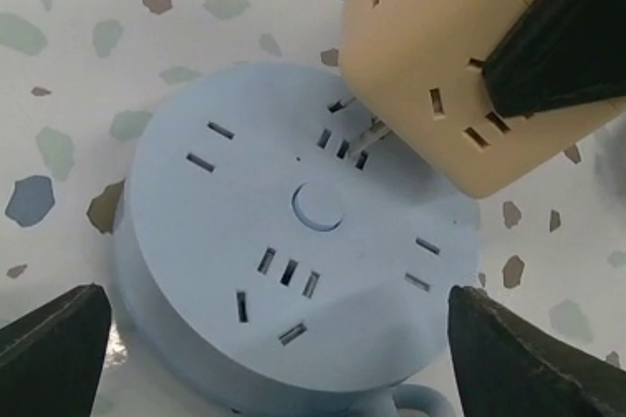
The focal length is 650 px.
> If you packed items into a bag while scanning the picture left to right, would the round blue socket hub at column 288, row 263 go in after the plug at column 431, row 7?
No
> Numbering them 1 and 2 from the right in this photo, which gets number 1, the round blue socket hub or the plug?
The plug
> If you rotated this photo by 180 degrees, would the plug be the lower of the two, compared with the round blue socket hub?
Yes
